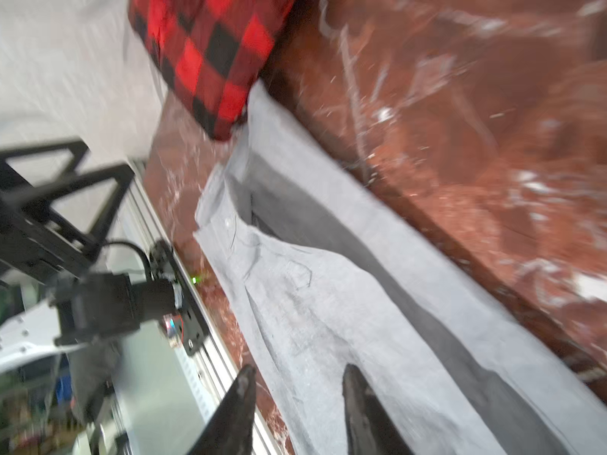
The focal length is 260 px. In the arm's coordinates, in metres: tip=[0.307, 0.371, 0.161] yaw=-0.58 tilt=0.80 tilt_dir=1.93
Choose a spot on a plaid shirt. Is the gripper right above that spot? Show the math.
Plaid shirt: at (208, 40)
Where the gripper would land: (407, 292)
Error right in the picture ~ -0.175 m
Error up in the picture ~ 0.225 m
Picture right, in the arm's axes = (cos(yaw), sin(yaw)) = (cos(-0.58), sin(-0.58)) = (0.836, -0.548)
Picture up, in the arm's axes = (-sin(yaw), cos(yaw)) = (0.548, 0.836)
Move = error right * picture right + error up * picture up = -0.175 * (0.836, -0.548) + 0.225 * (0.548, 0.836) = (-0.023, 0.284) m
Target = tip + move = (0.307, 0.371) + (-0.023, 0.284) = (0.284, 0.655) m
Length of the move = sqrt((-0.023)**2 + 0.284**2) = 0.285 m
Lined up (within 0.02 m)? 0.285 >= 0.02, so no
